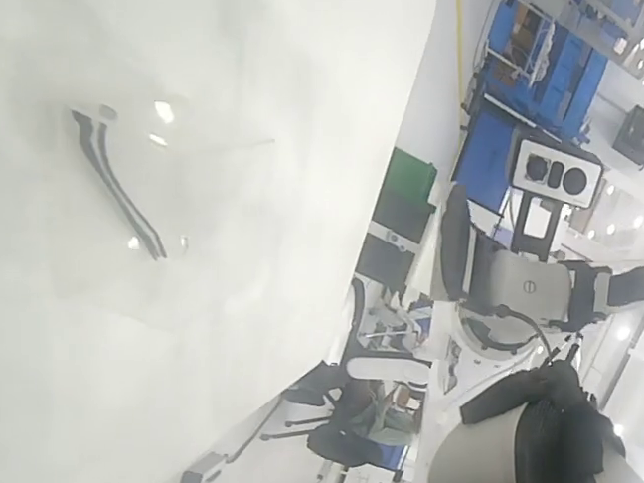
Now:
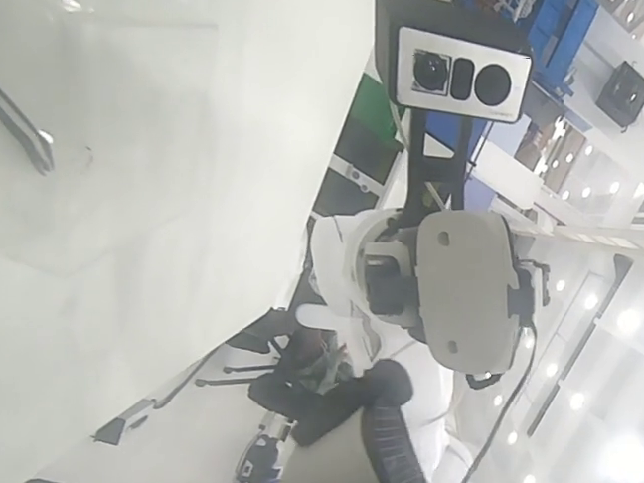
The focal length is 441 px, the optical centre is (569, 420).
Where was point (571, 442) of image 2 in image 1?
hidden
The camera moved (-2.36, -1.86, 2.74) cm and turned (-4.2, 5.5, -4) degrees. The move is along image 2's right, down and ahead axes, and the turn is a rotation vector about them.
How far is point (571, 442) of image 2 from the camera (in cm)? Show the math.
Same point in image 1: hidden, so can't triangulate
Depth by eye ~ 526.2 cm
